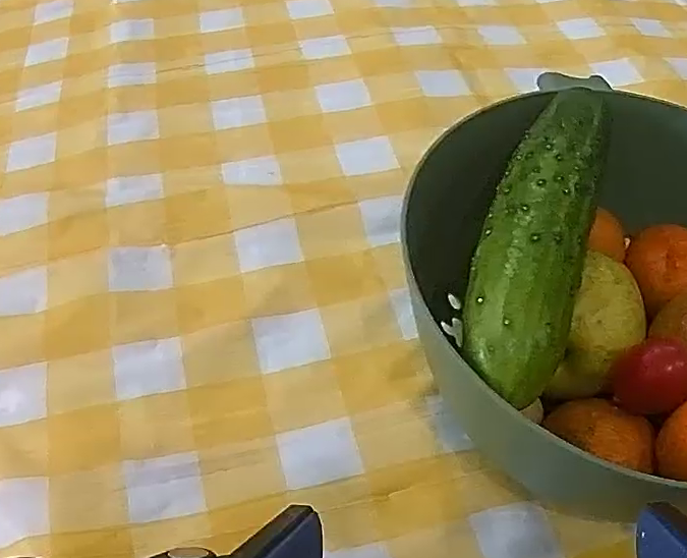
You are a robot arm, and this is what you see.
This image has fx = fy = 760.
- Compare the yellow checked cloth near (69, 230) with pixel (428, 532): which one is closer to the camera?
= pixel (428, 532)
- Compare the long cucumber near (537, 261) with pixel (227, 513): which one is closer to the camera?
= long cucumber near (537, 261)
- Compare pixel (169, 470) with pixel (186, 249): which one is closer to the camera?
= pixel (169, 470)
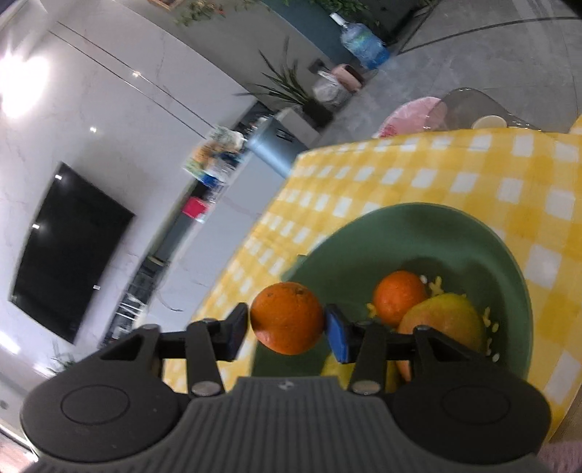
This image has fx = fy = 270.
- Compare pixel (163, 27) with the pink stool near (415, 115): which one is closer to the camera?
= pink stool near (415, 115)
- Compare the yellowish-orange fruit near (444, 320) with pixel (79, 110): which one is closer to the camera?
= yellowish-orange fruit near (444, 320)
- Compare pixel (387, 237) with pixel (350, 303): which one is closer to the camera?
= pixel (387, 237)
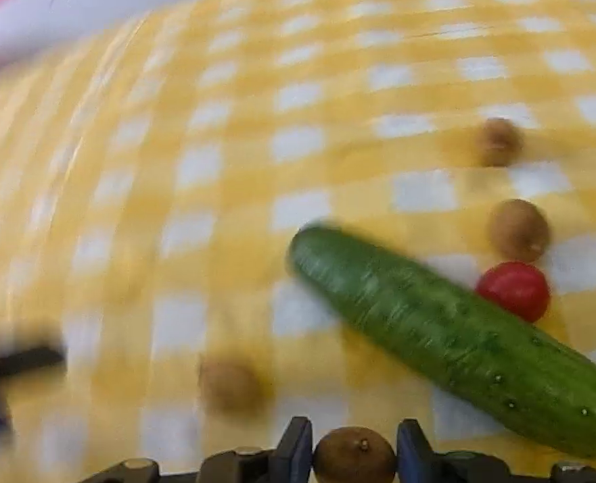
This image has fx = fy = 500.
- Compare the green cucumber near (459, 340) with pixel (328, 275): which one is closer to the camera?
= green cucumber near (459, 340)
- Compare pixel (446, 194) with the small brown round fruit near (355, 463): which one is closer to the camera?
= small brown round fruit near (355, 463)
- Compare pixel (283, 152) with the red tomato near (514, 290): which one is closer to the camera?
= red tomato near (514, 290)
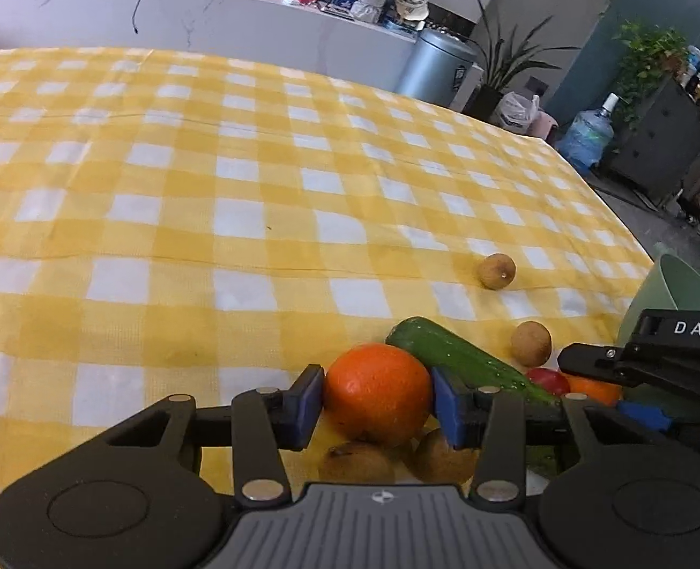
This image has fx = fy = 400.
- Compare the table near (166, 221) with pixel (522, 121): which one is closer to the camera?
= table near (166, 221)
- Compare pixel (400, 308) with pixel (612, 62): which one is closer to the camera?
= pixel (400, 308)
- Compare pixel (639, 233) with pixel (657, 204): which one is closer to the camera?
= pixel (639, 233)
